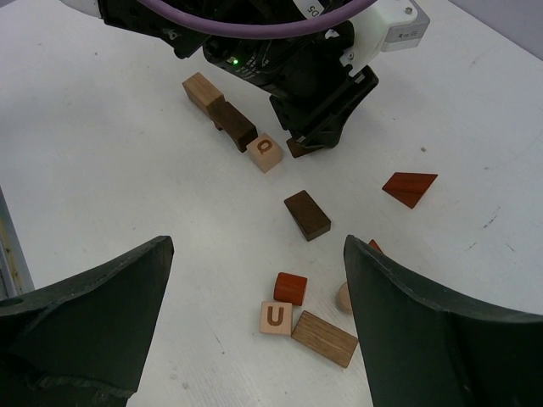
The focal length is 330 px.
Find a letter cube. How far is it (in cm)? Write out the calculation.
Pixel: (265, 153)
Endpoints: (254, 140), (275, 164)
Span in pixels = √((275 − 254)² + (164 − 140)²) = 32 px
Real span ≈ 3.9 cm
Distance = focal length × real span ÷ span in pixels = 330 × 3.9 ÷ 32 = 40.2 cm
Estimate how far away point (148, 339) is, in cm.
12.2
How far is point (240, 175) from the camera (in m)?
0.422
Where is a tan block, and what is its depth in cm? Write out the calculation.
Pixel: (202, 89)
Endpoints: (193, 102), (212, 84)
Span in pixels = √((212 − 193)² + (102 − 84)²) = 26 px
Real span ≈ 3.6 cm
Distance = focal length × real span ÷ span in pixels = 330 × 3.6 ÷ 26 = 45.7 cm
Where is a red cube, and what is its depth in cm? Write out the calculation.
Pixel: (290, 288)
Endpoints: (274, 285), (305, 292)
Span in pixels = √((305 − 274)² + (292 − 285)²) = 32 px
Real span ≈ 3.1 cm
Distance = focal length × real span ÷ span in pixels = 330 × 3.1 ÷ 32 = 32.0 cm
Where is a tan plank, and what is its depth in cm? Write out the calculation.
Pixel: (325, 337)
Endpoints: (296, 324), (352, 354)
Span in pixels = √((352 − 296)² + (354 − 324)²) = 64 px
Real span ≈ 5.9 cm
Distance = focal length × real span ÷ span in pixels = 330 × 5.9 ÷ 64 = 30.4 cm
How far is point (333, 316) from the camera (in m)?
0.343
